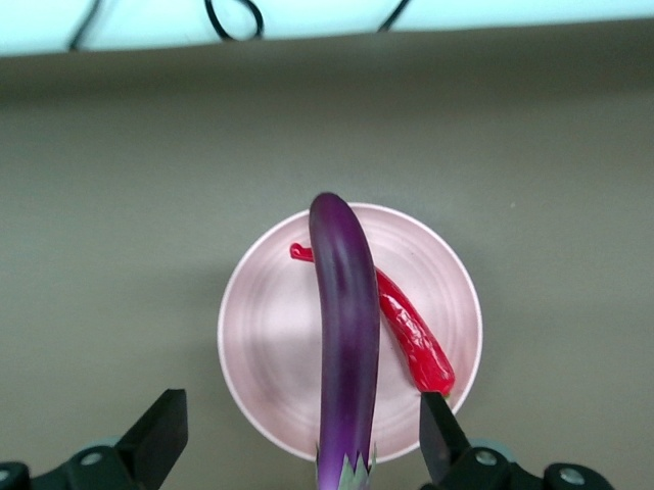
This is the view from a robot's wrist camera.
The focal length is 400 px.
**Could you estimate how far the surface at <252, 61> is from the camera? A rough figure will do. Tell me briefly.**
Looks like 32 cm.

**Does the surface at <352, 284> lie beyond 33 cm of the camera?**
No

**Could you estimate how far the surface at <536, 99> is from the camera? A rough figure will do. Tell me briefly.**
Approximately 32 cm.

